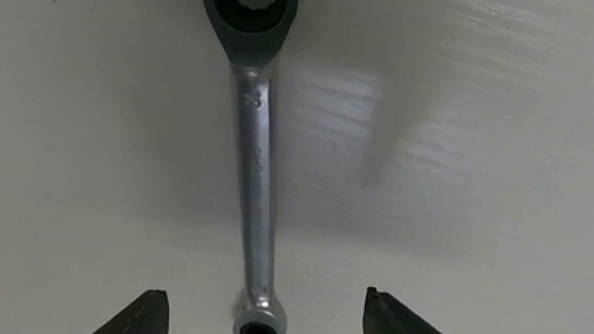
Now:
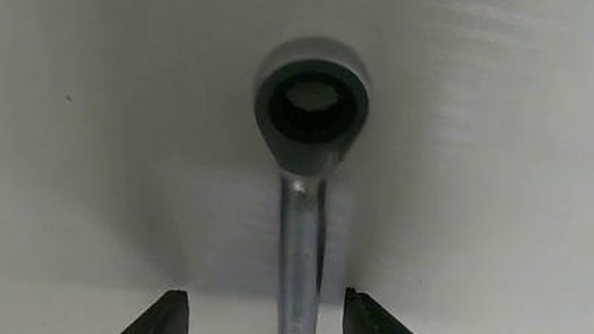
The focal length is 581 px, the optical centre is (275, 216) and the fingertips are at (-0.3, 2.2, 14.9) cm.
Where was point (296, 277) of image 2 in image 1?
[254, 176]
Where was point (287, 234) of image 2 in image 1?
[245, 129]
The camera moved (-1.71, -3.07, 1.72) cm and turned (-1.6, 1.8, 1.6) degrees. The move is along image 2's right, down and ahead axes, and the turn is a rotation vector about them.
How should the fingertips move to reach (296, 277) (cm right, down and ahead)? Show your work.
Match in image 1: (254, 176)
Lens distortion: small
With the camera's turn undone = (254, 176) rotated by (1.6, -1.8, -1.6) degrees = (234, 160)
Disparity in y = 160 - 277 = -117 px
Pixels from centre = 160 - 216 = -56 px
Depth = (focal length * move down - pixels from centre * move ahead) / disparity = (581 * (-3.07) - (-56) * 1.72) / (-117) = (-1783.67 - (-96.32)) / (-117) = -1687.35 / (-117) = 14.4 cm
Right of the camera = (x - centre x) * depth / focal length = (296 - 275) * 14.4 / 581 = 0.5 cm
Down from the camera = (y - centre y) * depth / focal length = (277 - 216) * 14.4 / 581 = 1.5 cm
Offset = (right, down, depth) - fingertips = (0.5, 1.5, 14.4) - (-0.3, 2.2, 14.9) = (0.8, -0.7, -0.5) cm
Between the fingers? yes
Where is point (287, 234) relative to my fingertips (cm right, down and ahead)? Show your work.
Match in image 1: (245, 129)
Lens distortion: small
With the camera's turn undone = (245, 129) rotated by (1.6, -1.8, -1.6) degrees = (224, 113)
Disparity in y = 113 - 234 = -121 px
Pixels from centre = 113 - 216 = -103 px
Depth = (focal length * move down - pixels from centre * move ahead) / disparity = (581 * (-3.07) - (-103) * 1.72) / (-121) = (-1783.67 - (-177.16)) / (-121) = -1606.51 / (-121) = 13.3 cm
Right of the camera = (x - centre x) * depth / focal length = (287 - 275) * 13.3 / 581 = 0.3 cm
Down from the camera = (y - centre y) * depth / focal length = (234 - 216) * 13.3 / 581 = 0.4 cm
Offset = (right, down, depth) - fingertips = (0.3, 0.4, 13.3) - (-0.3, 2.2, 14.9) = (0.6, -1.8, -1.6) cm
Between the fingers? no
